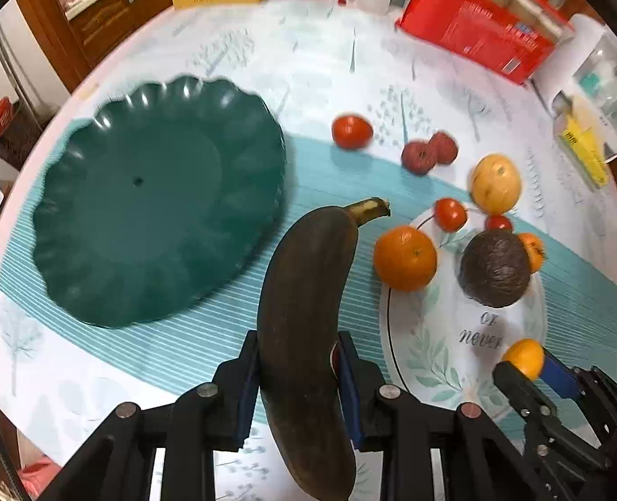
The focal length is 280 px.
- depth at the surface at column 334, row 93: 25.5 centimetres
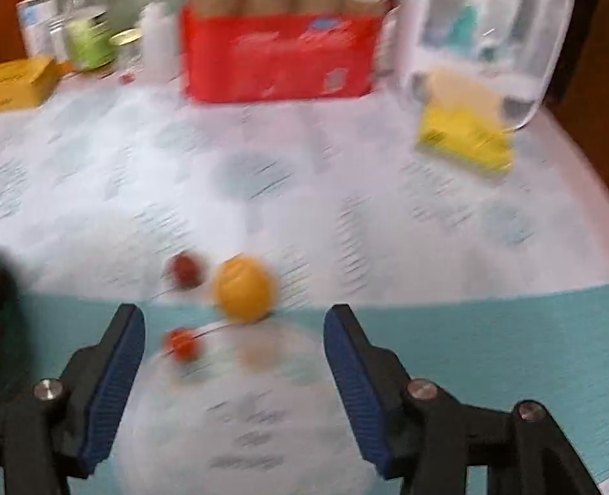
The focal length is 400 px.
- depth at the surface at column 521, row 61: 49.6 centimetres
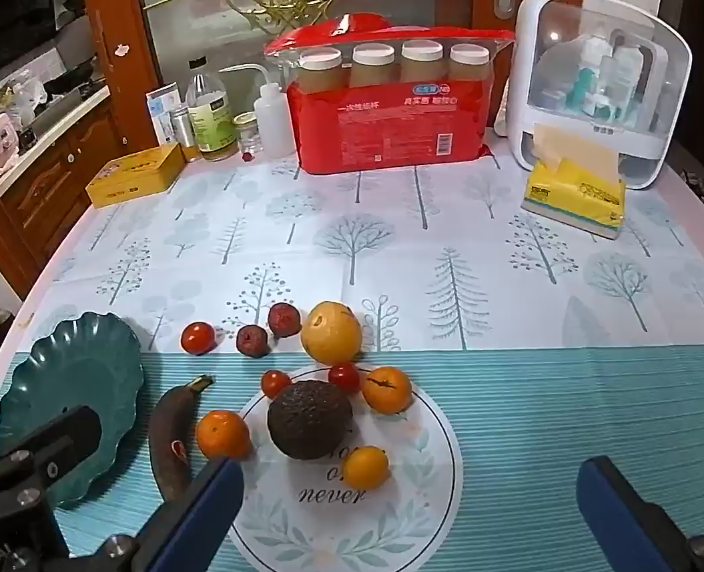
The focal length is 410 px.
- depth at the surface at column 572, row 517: 24.3 centimetres
